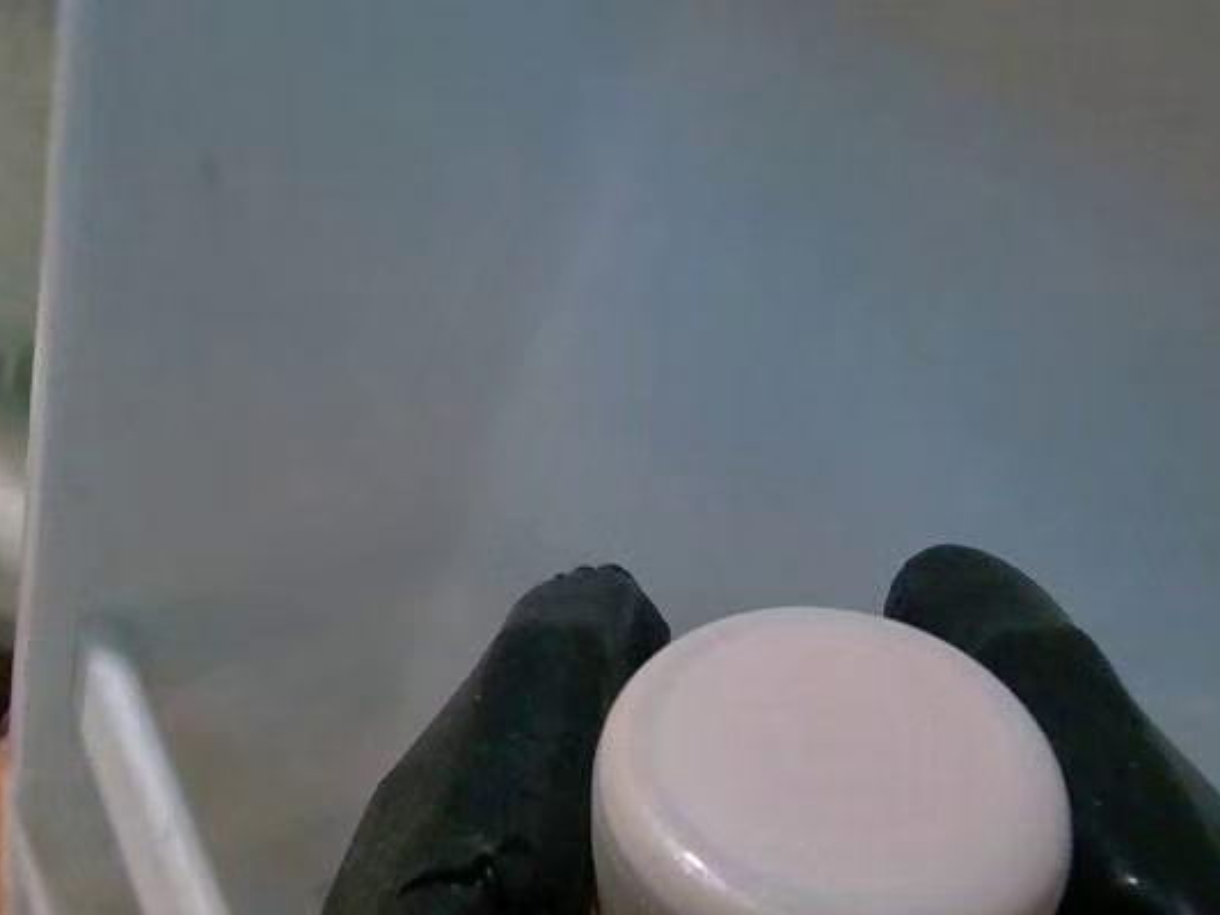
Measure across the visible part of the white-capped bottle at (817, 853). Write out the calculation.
Physical size ≈ 2.9 cm
Endpoints: (593, 853), (1070, 853)
Size in pixels = 1070 - 593 = 477 px
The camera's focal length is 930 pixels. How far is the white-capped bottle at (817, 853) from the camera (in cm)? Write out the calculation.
Depth = focal length * physical size / size in pixels = 930 * 2.9 / 477 = 5.7 cm
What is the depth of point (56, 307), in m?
0.15
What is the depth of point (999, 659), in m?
0.07
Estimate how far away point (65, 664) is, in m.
0.18
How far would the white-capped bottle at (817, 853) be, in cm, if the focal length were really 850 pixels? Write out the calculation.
Depth = focal length * physical size / size in pixels = 850 * 2.9 / 477 = 5.2 cm
